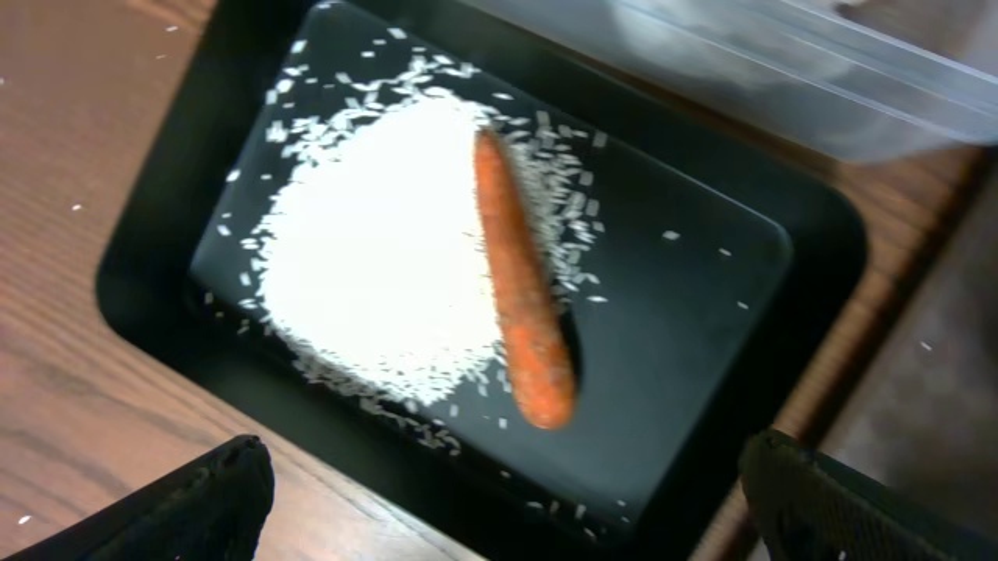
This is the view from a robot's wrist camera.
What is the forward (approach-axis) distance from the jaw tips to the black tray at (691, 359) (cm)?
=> 11.6 cm
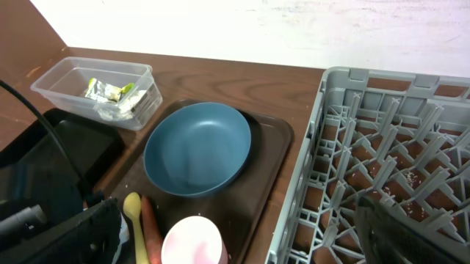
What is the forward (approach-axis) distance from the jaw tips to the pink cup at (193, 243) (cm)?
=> 13.6 cm
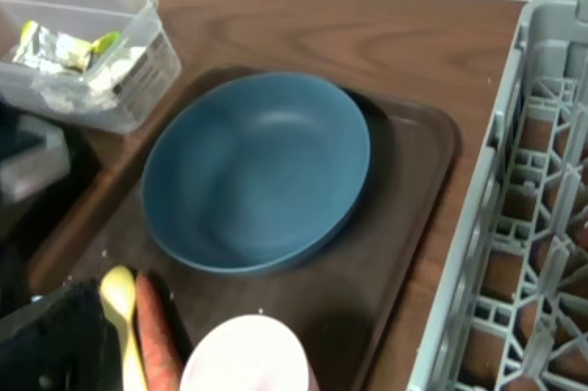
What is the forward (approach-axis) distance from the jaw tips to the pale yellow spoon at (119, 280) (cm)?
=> 26.7 cm
